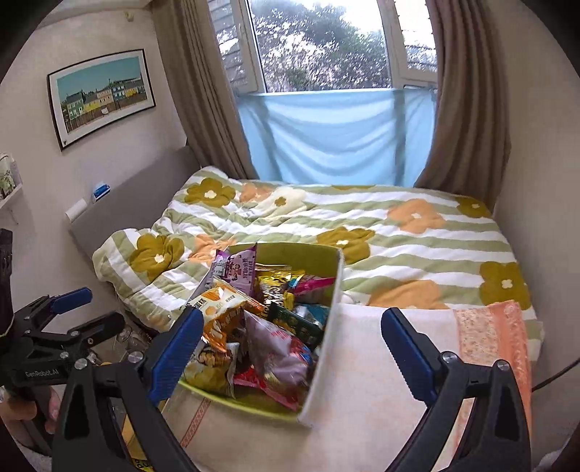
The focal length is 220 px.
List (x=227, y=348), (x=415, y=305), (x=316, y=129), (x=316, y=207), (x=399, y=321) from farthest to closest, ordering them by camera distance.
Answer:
(x=316, y=129)
(x=316, y=207)
(x=415, y=305)
(x=227, y=348)
(x=399, y=321)

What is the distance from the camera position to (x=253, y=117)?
1.221 m

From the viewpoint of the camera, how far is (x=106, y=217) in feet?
2.581

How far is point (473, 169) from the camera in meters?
0.844

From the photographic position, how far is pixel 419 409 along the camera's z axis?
0.727ft

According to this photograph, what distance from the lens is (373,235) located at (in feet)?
2.569

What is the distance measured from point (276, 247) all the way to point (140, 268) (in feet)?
2.137

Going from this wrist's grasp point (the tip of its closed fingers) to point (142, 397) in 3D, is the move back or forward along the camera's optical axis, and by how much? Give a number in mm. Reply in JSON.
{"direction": "back", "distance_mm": 82}

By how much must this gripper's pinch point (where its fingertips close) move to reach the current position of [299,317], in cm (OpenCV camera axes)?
(1.0, 5.4, 14.6)

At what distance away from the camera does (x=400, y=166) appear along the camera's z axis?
1.150 m

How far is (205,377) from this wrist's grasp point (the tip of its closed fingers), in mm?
205

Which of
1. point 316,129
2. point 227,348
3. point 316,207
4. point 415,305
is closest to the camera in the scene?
point 227,348

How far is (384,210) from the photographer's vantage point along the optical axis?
0.888 meters

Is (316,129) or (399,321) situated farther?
(316,129)

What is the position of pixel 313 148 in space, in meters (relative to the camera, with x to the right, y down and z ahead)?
(0.139, -0.593, 1.254)

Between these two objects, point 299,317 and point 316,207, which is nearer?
point 299,317

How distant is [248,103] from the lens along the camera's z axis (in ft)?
3.827

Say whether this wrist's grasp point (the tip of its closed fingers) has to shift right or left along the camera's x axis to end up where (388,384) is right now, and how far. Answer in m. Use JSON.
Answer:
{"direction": "right", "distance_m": 0.150}

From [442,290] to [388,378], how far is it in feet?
1.322

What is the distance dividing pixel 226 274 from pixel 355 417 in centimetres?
29.7

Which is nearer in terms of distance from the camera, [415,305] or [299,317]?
[299,317]

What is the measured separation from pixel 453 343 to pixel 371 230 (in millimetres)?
574

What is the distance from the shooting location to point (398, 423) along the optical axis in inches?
8.53

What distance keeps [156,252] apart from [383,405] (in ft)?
2.971

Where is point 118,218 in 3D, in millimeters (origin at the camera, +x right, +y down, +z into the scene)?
(-846, -138, 852)

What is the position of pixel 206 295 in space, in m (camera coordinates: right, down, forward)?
(-0.109, 0.063, 0.271)

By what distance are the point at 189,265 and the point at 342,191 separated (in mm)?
766
